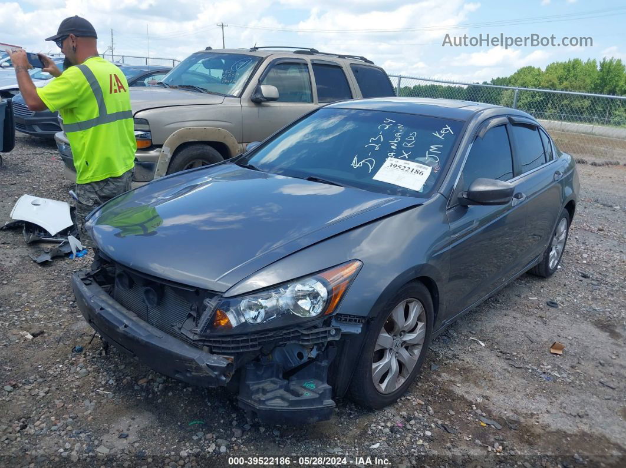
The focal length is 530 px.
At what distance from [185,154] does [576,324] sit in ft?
13.6

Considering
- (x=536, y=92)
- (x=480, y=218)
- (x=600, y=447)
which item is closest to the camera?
(x=600, y=447)

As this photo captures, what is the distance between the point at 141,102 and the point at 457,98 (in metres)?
10.7

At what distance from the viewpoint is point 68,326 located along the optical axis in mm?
3670

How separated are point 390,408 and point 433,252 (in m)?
0.93

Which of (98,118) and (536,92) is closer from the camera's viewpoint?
(98,118)

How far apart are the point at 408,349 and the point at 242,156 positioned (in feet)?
6.67

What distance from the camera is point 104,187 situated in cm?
417

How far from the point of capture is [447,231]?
3.17m

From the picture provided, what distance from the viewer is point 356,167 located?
3.56 m

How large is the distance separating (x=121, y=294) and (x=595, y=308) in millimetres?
4083

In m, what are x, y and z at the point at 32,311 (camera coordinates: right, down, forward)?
(-2.04, 0.56, 3.85)

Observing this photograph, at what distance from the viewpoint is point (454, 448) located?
277 centimetres

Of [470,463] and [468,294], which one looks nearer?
[470,463]

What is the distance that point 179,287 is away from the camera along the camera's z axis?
247cm

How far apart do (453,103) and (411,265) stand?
5.99ft

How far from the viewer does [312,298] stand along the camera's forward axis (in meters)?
2.44

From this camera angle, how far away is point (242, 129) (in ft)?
20.7

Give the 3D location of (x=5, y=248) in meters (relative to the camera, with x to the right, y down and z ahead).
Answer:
(-2.86, 0.14, 4.91)

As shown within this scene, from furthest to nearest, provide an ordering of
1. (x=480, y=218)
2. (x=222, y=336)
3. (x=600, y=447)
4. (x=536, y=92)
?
(x=536, y=92) → (x=480, y=218) → (x=600, y=447) → (x=222, y=336)

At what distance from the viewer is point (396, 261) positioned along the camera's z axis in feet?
9.08

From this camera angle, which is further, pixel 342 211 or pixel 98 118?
pixel 98 118

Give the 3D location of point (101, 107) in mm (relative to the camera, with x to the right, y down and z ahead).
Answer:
(-1582, -946, 3955)
